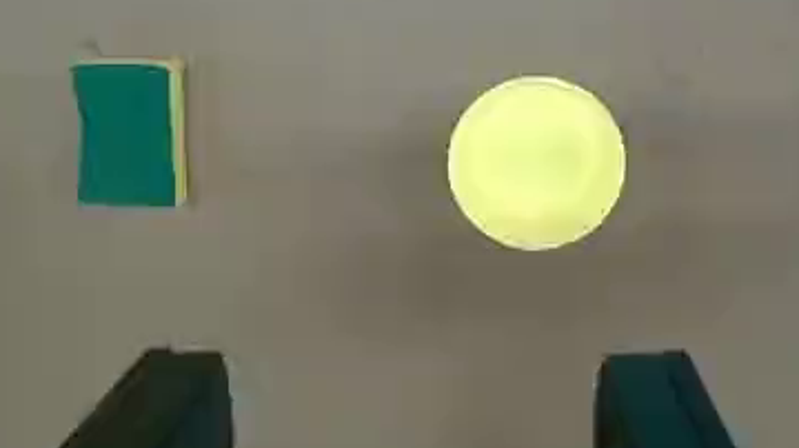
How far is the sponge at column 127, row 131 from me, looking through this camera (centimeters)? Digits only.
61
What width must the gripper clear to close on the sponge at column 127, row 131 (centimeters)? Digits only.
8
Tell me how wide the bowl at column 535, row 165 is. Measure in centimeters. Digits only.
12
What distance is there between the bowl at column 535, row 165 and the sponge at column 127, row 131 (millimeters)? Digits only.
293
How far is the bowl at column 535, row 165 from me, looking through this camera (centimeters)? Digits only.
60
